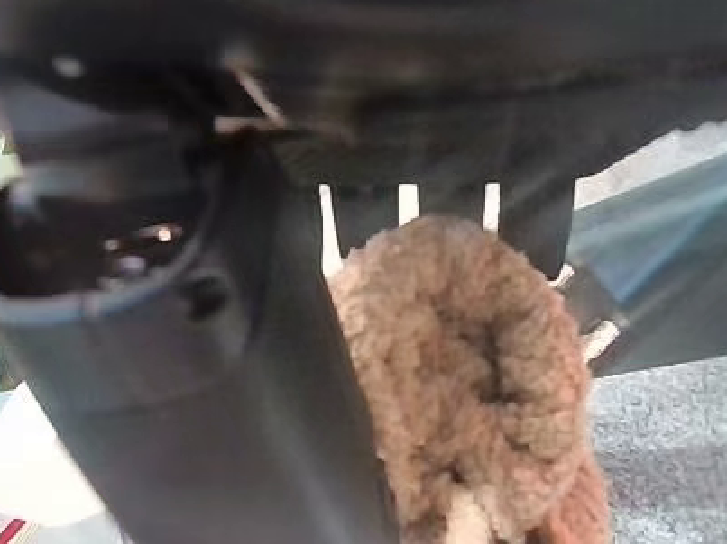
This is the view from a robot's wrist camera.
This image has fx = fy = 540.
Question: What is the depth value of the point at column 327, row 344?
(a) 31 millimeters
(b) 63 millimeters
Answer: (b)

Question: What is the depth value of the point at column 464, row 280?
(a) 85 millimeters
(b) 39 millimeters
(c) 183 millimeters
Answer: (a)

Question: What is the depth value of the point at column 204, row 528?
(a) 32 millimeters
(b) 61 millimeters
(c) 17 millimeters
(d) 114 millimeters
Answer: (b)

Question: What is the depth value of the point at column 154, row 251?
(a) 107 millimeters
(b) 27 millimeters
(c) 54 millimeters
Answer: (c)

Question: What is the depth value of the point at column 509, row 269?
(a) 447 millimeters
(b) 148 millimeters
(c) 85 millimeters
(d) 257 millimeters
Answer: (c)

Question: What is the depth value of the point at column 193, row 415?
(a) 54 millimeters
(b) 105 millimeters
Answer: (a)

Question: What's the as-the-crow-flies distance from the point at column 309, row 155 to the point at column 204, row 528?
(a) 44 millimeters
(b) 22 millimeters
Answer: (a)

